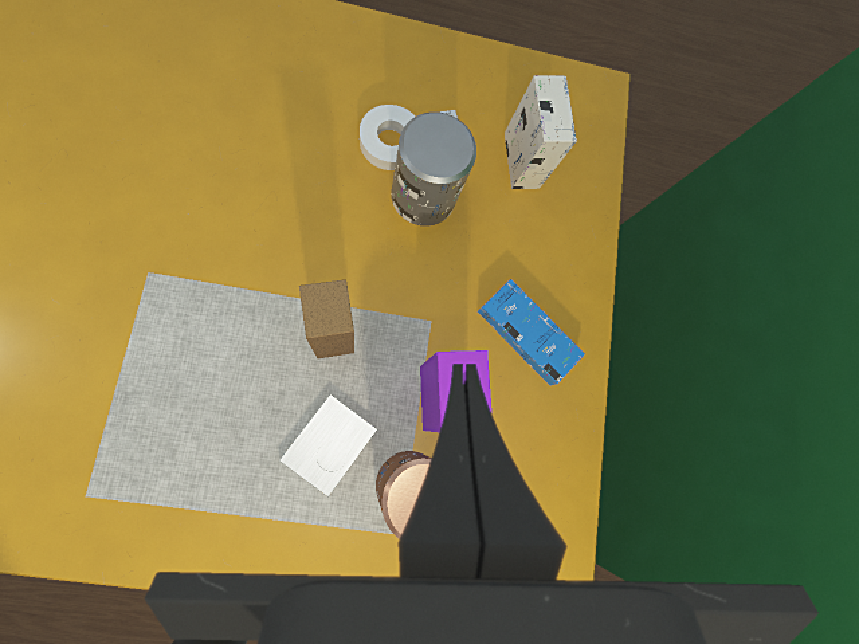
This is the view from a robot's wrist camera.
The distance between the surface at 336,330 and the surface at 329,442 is 15.2 centimeters.
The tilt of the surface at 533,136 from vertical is 0 degrees.
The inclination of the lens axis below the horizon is 76 degrees.
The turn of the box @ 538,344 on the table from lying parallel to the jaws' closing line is 44 degrees.
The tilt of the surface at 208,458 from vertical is 90 degrees.
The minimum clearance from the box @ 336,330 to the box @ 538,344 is 14.0 centimeters.
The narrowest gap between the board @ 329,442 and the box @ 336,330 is 3.9 centimeters.
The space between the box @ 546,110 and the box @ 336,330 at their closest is 24.2 centimeters.
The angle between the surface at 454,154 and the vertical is 90 degrees.
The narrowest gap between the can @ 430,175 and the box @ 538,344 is 10.0 centimeters.
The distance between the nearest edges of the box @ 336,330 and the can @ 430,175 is 12.3 centimeters.
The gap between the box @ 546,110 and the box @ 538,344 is 11.7 centimeters.
